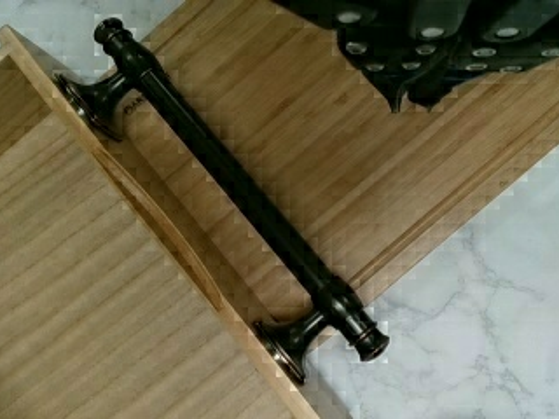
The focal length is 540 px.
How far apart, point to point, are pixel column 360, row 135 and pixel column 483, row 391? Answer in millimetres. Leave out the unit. 227
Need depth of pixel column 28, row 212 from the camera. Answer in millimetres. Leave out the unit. 480
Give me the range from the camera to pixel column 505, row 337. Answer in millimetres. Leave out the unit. 422
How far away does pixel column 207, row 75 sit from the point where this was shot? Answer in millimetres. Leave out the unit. 469
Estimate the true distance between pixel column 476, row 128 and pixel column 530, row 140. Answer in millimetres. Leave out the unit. 43
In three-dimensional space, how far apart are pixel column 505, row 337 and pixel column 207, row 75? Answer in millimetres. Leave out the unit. 329
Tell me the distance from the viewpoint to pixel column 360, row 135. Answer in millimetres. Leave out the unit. 441
